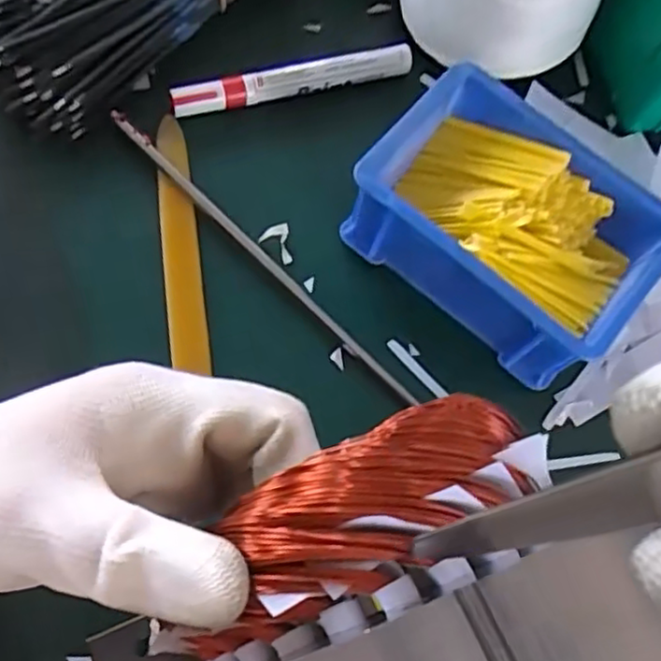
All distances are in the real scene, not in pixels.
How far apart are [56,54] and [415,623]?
1.178 ft

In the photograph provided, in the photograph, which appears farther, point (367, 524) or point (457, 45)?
point (457, 45)

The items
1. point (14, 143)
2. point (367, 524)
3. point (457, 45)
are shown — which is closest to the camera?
point (367, 524)

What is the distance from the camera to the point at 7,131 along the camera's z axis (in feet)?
1.222

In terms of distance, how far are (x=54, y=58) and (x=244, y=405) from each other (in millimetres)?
283

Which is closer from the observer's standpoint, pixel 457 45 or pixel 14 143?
pixel 14 143

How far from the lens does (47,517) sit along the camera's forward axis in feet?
0.478

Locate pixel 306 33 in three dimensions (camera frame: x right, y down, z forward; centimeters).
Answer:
(-2.0, -17.2, 45.2)

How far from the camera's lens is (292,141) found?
41.7 centimetres

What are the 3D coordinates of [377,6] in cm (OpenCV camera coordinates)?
(2.3, -19.1, 46.8)

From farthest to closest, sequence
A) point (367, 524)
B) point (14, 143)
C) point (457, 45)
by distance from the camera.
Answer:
point (457, 45), point (14, 143), point (367, 524)

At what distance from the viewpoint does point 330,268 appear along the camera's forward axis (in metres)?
0.391

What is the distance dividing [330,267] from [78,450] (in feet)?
0.795

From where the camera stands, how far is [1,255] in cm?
37.0

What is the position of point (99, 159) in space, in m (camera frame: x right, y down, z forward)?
(-0.133, -0.092, 0.391)

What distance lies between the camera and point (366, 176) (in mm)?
348

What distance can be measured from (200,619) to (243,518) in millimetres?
26

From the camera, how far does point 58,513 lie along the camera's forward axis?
0.484 feet

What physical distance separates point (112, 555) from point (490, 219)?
0.267 metres

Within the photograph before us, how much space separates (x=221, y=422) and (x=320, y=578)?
0.164ft

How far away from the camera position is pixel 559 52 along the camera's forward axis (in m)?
0.445

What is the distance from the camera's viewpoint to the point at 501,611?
0.427 ft
